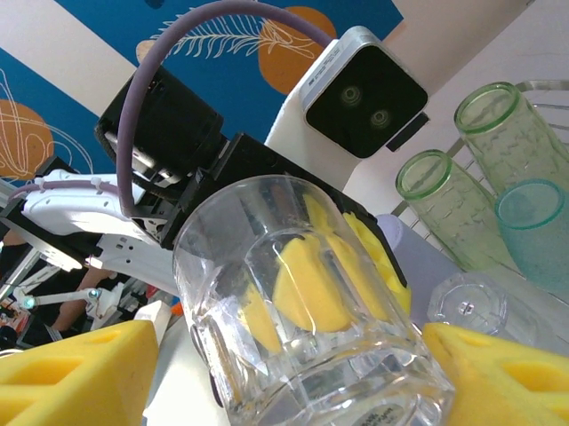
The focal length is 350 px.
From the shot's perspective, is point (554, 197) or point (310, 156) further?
point (554, 197)

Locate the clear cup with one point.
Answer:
[302,293]

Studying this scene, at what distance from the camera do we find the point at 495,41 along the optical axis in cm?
63.9

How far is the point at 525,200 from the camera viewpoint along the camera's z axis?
0.299 m

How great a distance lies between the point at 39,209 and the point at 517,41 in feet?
2.490

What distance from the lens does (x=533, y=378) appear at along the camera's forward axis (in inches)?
2.77

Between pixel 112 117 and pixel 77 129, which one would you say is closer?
pixel 112 117

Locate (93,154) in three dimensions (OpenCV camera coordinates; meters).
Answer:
(-0.381, -0.118, 0.700)

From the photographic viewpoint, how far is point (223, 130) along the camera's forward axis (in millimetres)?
718

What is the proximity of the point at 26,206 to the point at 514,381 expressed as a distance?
44.0 cm

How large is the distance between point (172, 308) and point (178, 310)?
36 millimetres

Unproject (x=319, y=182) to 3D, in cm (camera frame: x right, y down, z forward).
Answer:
(1.7, -1.4, 16.1)

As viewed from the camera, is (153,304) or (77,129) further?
(153,304)

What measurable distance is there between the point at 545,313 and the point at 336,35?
568 mm

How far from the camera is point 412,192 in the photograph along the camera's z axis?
0.352m

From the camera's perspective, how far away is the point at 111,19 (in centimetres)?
59.1

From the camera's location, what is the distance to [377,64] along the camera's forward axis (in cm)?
13.4

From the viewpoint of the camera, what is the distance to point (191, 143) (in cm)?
20.2
